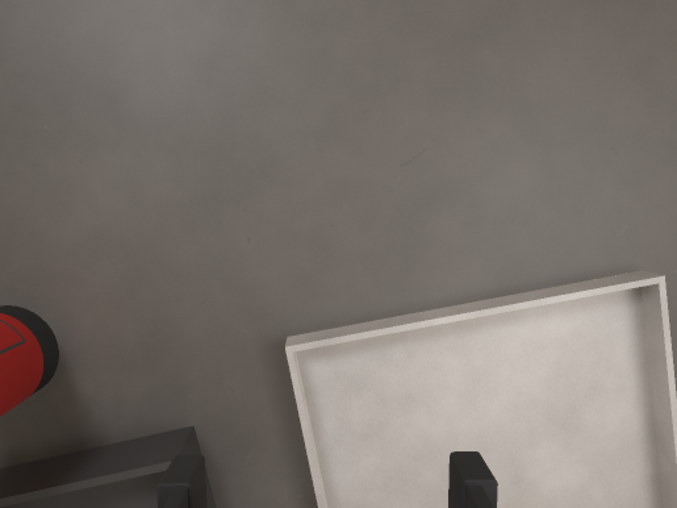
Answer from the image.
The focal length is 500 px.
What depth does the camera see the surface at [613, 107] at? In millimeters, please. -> 256 millimetres
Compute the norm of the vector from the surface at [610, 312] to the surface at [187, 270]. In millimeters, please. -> 224 millimetres
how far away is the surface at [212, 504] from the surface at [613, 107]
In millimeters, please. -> 296 millimetres
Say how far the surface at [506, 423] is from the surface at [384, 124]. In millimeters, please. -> 172 millimetres
